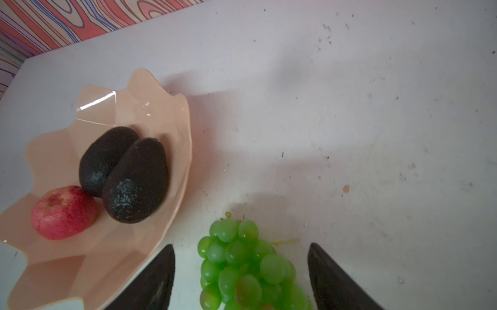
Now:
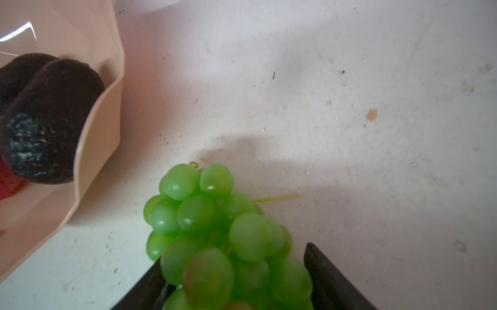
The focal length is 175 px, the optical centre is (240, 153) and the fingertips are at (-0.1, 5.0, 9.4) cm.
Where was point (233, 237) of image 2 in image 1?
[262, 269]
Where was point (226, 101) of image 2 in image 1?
[249, 168]
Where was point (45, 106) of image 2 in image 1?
[138, 173]
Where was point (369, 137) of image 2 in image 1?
[345, 204]
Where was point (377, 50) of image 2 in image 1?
[349, 145]
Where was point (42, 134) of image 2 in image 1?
[136, 191]
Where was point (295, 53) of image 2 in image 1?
[297, 141]
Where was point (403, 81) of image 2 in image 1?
[365, 168]
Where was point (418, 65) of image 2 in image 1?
[374, 159]
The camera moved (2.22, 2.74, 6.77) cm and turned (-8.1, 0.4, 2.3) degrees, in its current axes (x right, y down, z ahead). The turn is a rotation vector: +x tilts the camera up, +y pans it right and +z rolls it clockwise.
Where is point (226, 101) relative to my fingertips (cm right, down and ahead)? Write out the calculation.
Same point in image 1: (249, 168)
Lens distortion: small, but non-square pixels can throw off triangulation
Estimated depth: about 14.4 cm
Right of the camera: about -1.2 cm
Down from the camera: about -4.0 cm
Offset = (right, down, depth) - fingertips = (-1.2, -4.0, 14.4) - (-0.1, 5.0, 9.4) = (-1.1, -9.0, 5.0) cm
Between the fingers? no
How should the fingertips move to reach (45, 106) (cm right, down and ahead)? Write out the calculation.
Same point in image 1: (138, 173)
Lens distortion: small
Corrected for the turn = (138, 173) rotated by (8.1, -0.4, -2.3) degrees = (138, 152)
Shift in x = 138 - 45 = 93 px
Pixels from centre = 138 - 240 = -102 px
Depth = (focal length * move right - pixels from centre * move ahead) / shift = (175 * 2.22 - (-102) * 6.77) / 93 = (388.5 - (-690.54)) / 93 = 1079.04 / 93 = 11.6 cm
Right of the camera = (x - centre x) * depth / focal length = (45 - 240) * 11.6 / 175 = -12.9 cm
Down from the camera = (y - centre y) * depth / focal length = (106 - 153) * 11.6 / 175 = -3.1 cm
Offset = (right, down, depth) - fingertips = (-12.9, -3.1, 11.6) - (-0.1, 5.0, 9.4) = (-12.8, -8.1, 2.2) cm
Between the fingers? no
